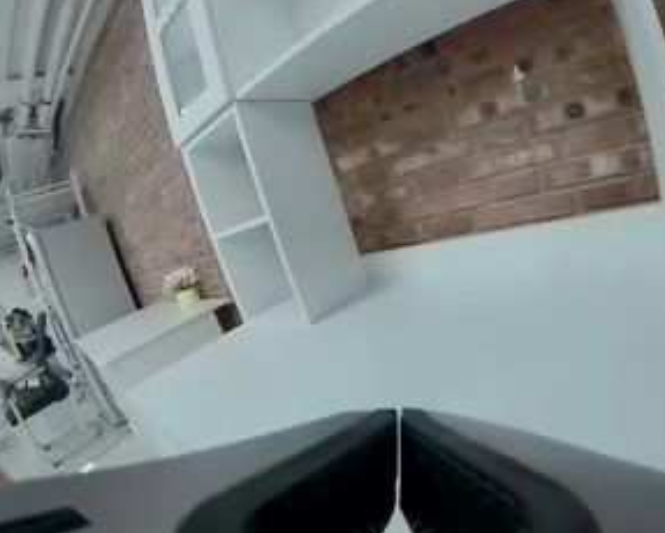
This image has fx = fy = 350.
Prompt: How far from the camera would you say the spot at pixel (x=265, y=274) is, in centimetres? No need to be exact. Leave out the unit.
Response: 102

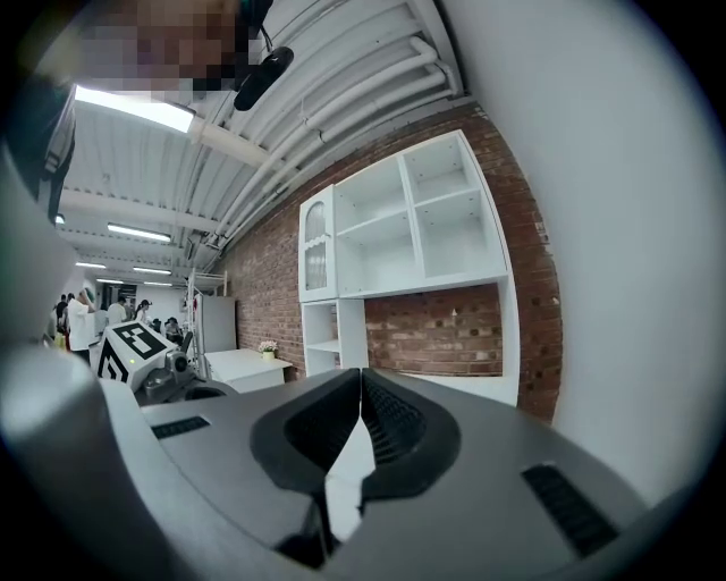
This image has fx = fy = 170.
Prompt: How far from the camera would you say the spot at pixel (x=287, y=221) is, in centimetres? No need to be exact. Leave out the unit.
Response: 172

